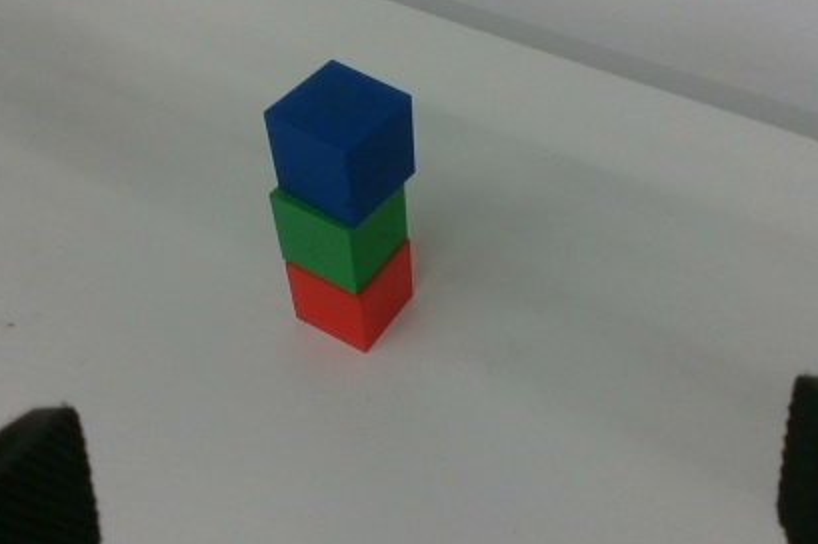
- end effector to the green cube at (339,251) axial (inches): 12.5
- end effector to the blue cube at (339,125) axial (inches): 12.1
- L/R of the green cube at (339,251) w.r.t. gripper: left
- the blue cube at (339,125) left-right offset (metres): left: 0.036
